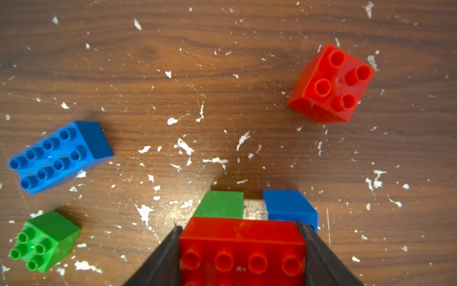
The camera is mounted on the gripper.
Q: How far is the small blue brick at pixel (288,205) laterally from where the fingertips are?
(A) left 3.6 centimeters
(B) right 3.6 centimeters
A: B
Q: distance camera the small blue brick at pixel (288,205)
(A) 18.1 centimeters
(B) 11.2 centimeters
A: B
